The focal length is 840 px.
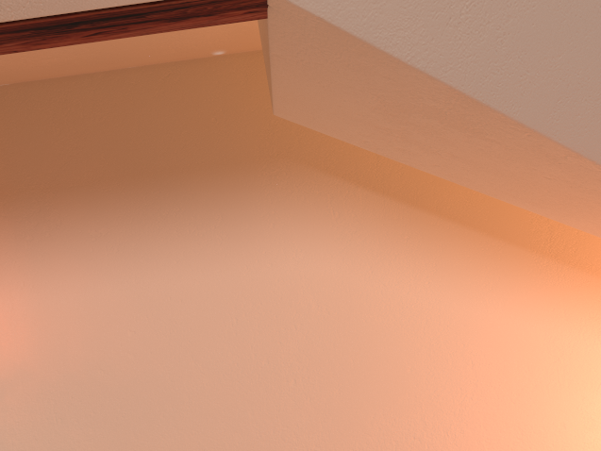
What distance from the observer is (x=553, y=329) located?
2610 millimetres

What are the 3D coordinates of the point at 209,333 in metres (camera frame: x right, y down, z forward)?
(-0.28, 0.34, 2.59)

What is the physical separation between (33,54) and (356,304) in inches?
48.4

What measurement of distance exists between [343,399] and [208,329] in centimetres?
48

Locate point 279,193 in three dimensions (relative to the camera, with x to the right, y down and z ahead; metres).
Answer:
(-0.07, -0.10, 2.65)

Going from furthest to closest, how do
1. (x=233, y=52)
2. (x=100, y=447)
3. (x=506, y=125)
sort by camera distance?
(x=233, y=52)
(x=100, y=447)
(x=506, y=125)

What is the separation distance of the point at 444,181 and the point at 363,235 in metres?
0.31

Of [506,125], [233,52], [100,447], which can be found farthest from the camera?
[233,52]

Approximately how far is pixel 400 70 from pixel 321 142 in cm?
122

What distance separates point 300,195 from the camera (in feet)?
8.70

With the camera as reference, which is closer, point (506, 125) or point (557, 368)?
point (506, 125)

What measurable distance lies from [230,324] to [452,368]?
70 centimetres

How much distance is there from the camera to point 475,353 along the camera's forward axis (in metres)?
2.60

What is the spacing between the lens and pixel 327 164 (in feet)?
8.77

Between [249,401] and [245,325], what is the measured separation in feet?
0.78

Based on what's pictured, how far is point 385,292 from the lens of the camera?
2.62 meters

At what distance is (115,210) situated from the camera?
2.64m

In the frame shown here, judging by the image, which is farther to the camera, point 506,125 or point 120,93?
point 120,93

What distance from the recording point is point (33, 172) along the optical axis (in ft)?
8.69

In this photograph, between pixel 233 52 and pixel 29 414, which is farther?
pixel 233 52

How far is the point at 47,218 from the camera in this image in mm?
2628

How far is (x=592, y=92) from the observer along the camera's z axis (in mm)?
1487

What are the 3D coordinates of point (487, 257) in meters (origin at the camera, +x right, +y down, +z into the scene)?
(0.58, 0.10, 2.64)
